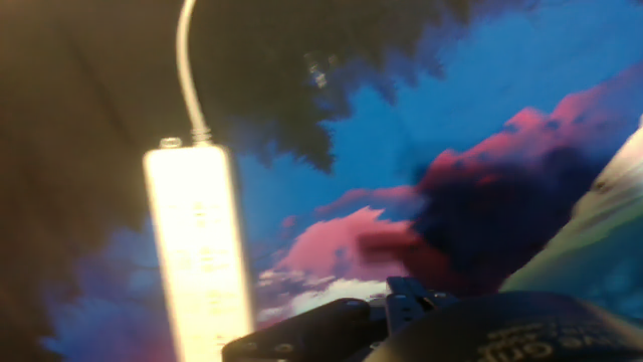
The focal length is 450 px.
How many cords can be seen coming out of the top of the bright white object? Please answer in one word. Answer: One
From the camera, how far is the spot at pixel [132, 25]? Answer in centimetres. Reply in plain English. Answer: Maybe 41.4cm.
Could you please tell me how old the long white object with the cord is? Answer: I'm sorry, but its age can't be told from the photo.
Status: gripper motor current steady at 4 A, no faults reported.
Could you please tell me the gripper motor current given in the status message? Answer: The status message gives the gripper motor current as 4 A.
Can you tell how far the power strip at pixel [201, 250] is from the camera? Answer in centimetres. Reply in plain English. Answer: That's 41.6cm.
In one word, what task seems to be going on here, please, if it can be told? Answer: Unclear
